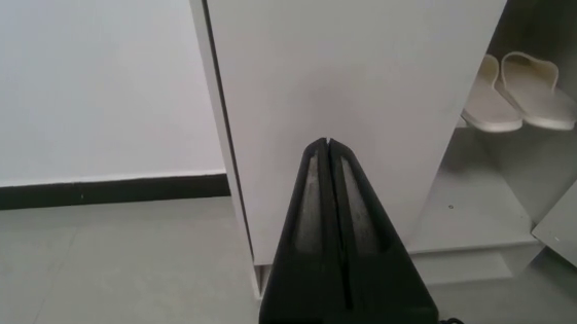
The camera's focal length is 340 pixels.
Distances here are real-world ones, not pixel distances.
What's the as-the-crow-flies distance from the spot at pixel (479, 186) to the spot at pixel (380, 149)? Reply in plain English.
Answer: The spot at pixel (479, 186) and the spot at pixel (380, 149) sit about 43.3 cm from each other.
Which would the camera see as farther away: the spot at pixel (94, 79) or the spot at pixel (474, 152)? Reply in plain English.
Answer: Of the pair the spot at pixel (94, 79) and the spot at pixel (474, 152), the one farther out is the spot at pixel (474, 152).
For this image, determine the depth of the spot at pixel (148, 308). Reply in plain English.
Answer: In camera coordinates, the spot at pixel (148, 308) has a depth of 72.5 cm.
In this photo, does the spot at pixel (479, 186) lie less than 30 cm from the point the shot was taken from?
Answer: No.
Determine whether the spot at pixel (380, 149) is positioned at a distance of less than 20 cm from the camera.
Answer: No.
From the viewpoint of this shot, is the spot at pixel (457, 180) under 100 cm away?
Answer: Yes.
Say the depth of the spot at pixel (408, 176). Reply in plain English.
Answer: The z-distance from the camera to the spot at pixel (408, 176) is 46.2 cm.
